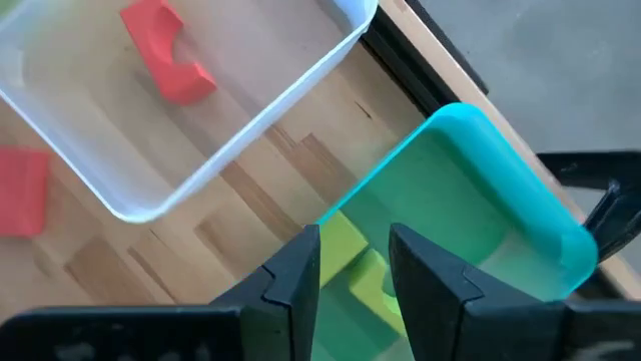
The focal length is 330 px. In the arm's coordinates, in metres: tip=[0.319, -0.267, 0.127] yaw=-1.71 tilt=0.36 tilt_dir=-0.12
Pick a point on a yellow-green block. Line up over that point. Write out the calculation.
Yellow-green block: at (344, 242)
Spot straight below the gripper: (342, 210)
Error right in the image ≈ 0.001 m
Error up in the image ≈ -0.020 m
Image right, in the arm's axes = (cos(yaw), sin(yaw)) = (cos(-1.71), sin(-1.71)) = (-0.139, -0.990)
Image up, in the arm's axes = (-sin(yaw), cos(yaw)) = (0.990, -0.139)
Move = error right · image right + error up · image up = 0.001 · (-0.139, -0.990) + (-0.020) · (0.990, -0.139) = (-0.020, 0.002) m
New position = tip + move = (0.319, -0.267) + (-0.020, 0.002) = (0.299, -0.265) m
Length of the move = √((-0.020)² + 0.002²) = 0.02010 m
Lined up before moving (within 0.02 m)? 0.02010 ≥ 0.02, so no
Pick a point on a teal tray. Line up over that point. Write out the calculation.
Teal tray: at (453, 186)
Spot straight below the gripper: (342, 210)
Error right in the image ≈ 0.084 m
Error up in the image ≈ 0.017 m
Image right, in the arm's axes = (cos(yaw), sin(yaw)) = (cos(-1.71), sin(-1.71)) = (-0.139, -0.990)
Image up, in the arm's axes = (-sin(yaw), cos(yaw)) = (0.990, -0.139)
Move = error right · image right + error up · image up = 0.084 · (-0.139, -0.990) + 0.017 · (0.990, -0.139) = (0.005, -0.086) m
New position = tip + move = (0.319, -0.267) + (0.005, -0.086) = (0.324, -0.353) m
Length of the move = √(0.005² + (-0.086)²) = 0.086 m
Lined up before moving (within 0.02 m)? 0.086 ≥ 0.02, so no
